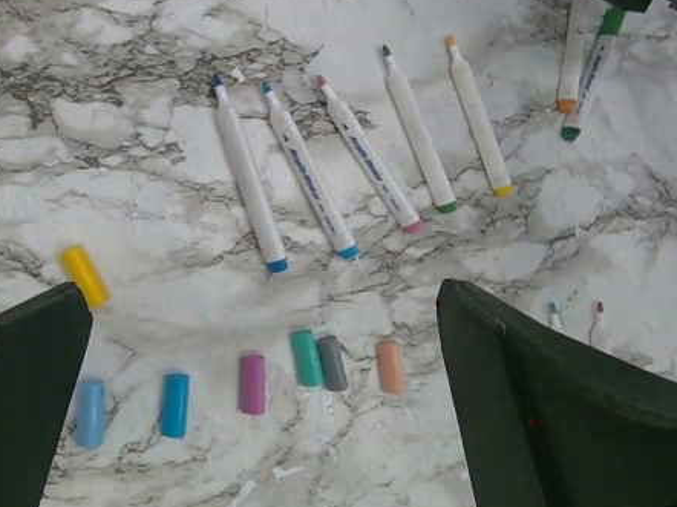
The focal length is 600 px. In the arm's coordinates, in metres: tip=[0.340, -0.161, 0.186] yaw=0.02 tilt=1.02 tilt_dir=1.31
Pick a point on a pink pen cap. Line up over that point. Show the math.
Pink pen cap: pixel (251, 363)
Spot straight below the gripper: (130, 282)
Offset right in the picture ≈ 0.064 m
Offset up in the picture ≈ -0.044 m
Picture right, in the arm's axes = (cos(yaw), sin(yaw)) = (cos(0.02), sin(0.02)) = (1.000, 0.020)
Picture up, in the arm's axes = (-sin(yaw), cos(yaw)) = (-0.020, 1.000)
Move = offset right × picture right + offset up × picture up = 0.064 × (1.000, 0.020) + (-0.044) × (-0.020, 1.000) = (0.065, -0.043) m
Target = tip + move = (0.340, -0.161) + (0.065, -0.043) = (0.405, -0.204) m
Length of the move = √(0.065² + (-0.043)²) = 0.078 m
Lined up already (within 0.02 m)? 0.078 ≥ 0.02, so no
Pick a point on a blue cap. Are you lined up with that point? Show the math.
Blue cap: pixel (89, 434)
Spot straight below the gripper: (130, 282)
Offset right in the picture ≈ -0.019 m
Offset up in the picture ≈ -0.072 m
Picture right, in the arm's axes = (cos(yaw), sin(yaw)) = (cos(0.02), sin(0.02)) = (1.000, 0.020)
Picture up, in the arm's axes = (-sin(yaw), cos(yaw)) = (-0.020, 1.000)
Move = offset right × picture right + offset up × picture up = -0.019 × (1.000, 0.020) + (-0.072) × (-0.020, 1.000) = (-0.018, -0.072) m
Target = tip + move = (0.340, -0.161) + (-0.018, -0.072) = (0.322, -0.233) m
Length of the move = √((-0.018)² + (-0.072)²) = 0.074 m
Lined up (within 0.02 m)? 0.074 ≥ 0.02, so no
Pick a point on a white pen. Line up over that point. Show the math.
White pen: pixel (337, 107)
Spot straight below the gripper: (130, 282)
Offset right in the picture ≈ 0.114 m
Offset up in the picture ≈ 0.100 m
Picture right, in the arm's axes = (cos(yaw), sin(yaw)) = (cos(0.02), sin(0.02)) = (1.000, 0.020)
Picture up, in the arm's axes = (-sin(yaw), cos(yaw)) = (-0.020, 1.000)
Move = offset right × picture right + offset up × picture up = 0.114 × (1.000, 0.020) + 0.100 × (-0.020, 1.000) = (0.112, 0.102) m
Target = tip + move = (0.340, -0.161) + (0.112, 0.102) = (0.452, -0.059) m
Length of the move = √(0.112² + 0.102²) = 0.151 m
Lined up already (within 0.02 m)? 0.151 ≥ 0.02, so no
